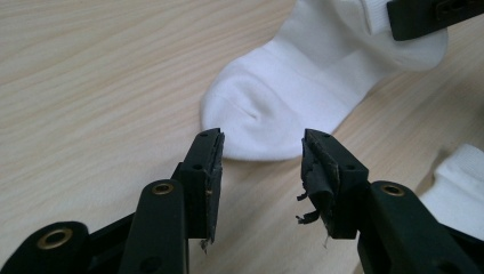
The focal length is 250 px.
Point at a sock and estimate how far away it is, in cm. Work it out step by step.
Pixel: (292, 87)
Endpoints: (286, 20), (347, 114)
Size in the image = sqrt((347 - 286)^2 + (114 - 20)^2) = 112 px
Real size: about 7.6 cm
Distance from the camera = focal length * real size / size in the image = 250 * 7.6 / 112 = 17.0 cm
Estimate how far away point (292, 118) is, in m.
0.147
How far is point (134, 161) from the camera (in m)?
0.125
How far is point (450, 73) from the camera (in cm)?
21.6
